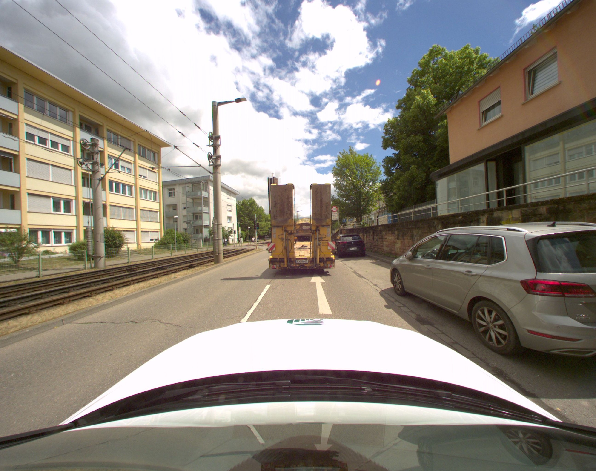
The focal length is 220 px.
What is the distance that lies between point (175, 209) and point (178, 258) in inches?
1472

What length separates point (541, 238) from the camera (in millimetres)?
2524

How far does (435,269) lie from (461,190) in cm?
959

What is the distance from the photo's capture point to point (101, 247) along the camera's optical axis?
13.5 m

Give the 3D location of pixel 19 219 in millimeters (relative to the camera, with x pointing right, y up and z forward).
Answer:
(-20473, 1078, 16155)

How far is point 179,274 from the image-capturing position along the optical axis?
394 inches

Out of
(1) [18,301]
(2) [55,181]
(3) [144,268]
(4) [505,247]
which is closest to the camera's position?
(4) [505,247]

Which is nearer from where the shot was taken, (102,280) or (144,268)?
(102,280)

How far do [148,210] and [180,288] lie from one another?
89.3 feet

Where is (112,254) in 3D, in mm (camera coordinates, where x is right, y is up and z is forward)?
(-15776, -1656, 18529)

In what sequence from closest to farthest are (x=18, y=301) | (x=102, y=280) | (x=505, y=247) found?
(x=505, y=247) → (x=18, y=301) → (x=102, y=280)

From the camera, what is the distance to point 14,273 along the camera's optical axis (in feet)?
37.9

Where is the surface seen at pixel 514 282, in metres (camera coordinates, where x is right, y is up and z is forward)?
(2.46, -0.55, 2.58)

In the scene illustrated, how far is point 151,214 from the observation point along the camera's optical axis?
28831mm

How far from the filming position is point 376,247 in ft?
50.0

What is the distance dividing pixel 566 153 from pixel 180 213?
52798mm

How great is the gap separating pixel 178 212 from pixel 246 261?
41005 millimetres

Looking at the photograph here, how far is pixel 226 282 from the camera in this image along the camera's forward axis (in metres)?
7.39

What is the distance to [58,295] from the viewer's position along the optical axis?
720cm

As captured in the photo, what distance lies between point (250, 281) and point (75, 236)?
73.1 ft

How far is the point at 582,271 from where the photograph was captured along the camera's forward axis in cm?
225

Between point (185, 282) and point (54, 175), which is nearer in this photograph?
point (185, 282)

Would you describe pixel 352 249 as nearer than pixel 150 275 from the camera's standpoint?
No
